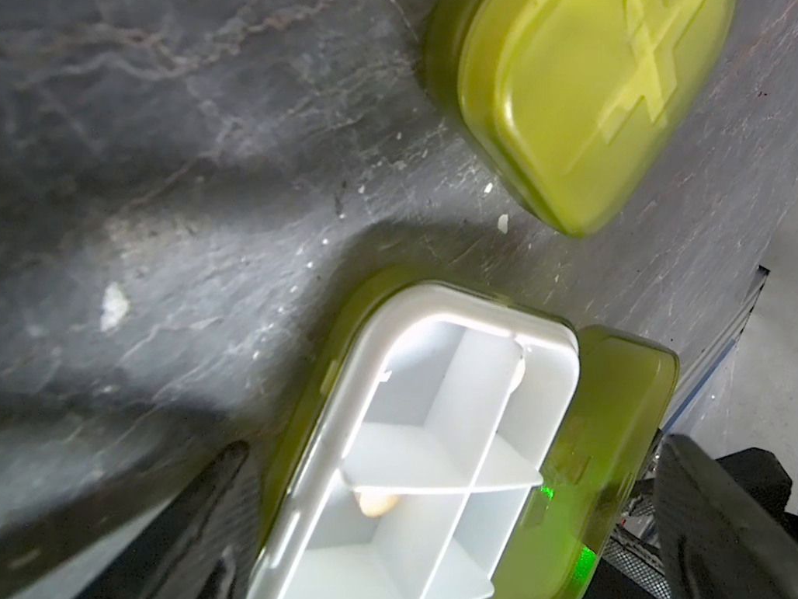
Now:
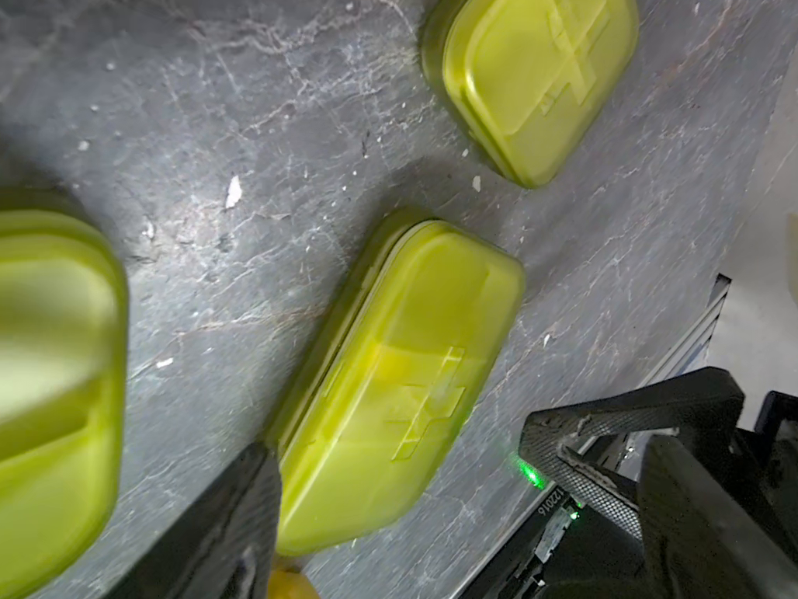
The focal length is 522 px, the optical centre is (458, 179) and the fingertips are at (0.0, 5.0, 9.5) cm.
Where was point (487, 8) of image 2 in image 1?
out of view
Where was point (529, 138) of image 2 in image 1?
[585, 177]
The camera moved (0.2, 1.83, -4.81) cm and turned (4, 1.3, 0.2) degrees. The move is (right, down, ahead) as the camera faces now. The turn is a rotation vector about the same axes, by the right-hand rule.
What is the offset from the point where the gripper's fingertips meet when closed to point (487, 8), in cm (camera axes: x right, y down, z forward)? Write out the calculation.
Same point in image 1: out of view, so can't triangulate
Estimated depth ~ 12.8 cm
Right of the camera ~ 0.7 cm
Down from the camera ~ -3.9 cm
From the fingertips = (right, down, depth) - fingertips = (0.7, -3.9, 12.8) - (0.0, 5.0, 9.5) = (0.7, -8.9, 3.3) cm
Would closing now pinch that exact spot? no
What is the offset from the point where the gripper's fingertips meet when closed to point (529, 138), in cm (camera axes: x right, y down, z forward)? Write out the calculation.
Same point in image 1: (585, 177)
Lens distortion: small
Without the rotation = (585, 177) rotated by (-4, -1.3, -0.2) degrees = (573, 213)
Shift in y = 213 - 138 = 75 px
Pixels from centre = 213 - 179 = 34 px
Depth = (focal length * move down - pixels from centre * move ahead) / shift = (522 * 1.83 - 34 * (-4.81)) / 75 = (955.26 - (-163.54)) / 75 = 1118.8 / 75 = 14.9 cm
Right of the camera = (x - centre x) * depth / focal length = (529 - 458) * 14.9 / 522 = 2.0 cm
Down from the camera = (y - centre y) * depth / focal length = (138 - 179) * 14.9 / 522 = -1.2 cm
From the fingertips = (right, down, depth) - fingertips = (2.0, -1.2, 14.9) - (0.0, 5.0, 9.5) = (2.0, -6.2, 5.4) cm
Would closing now pinch that exact spot? no
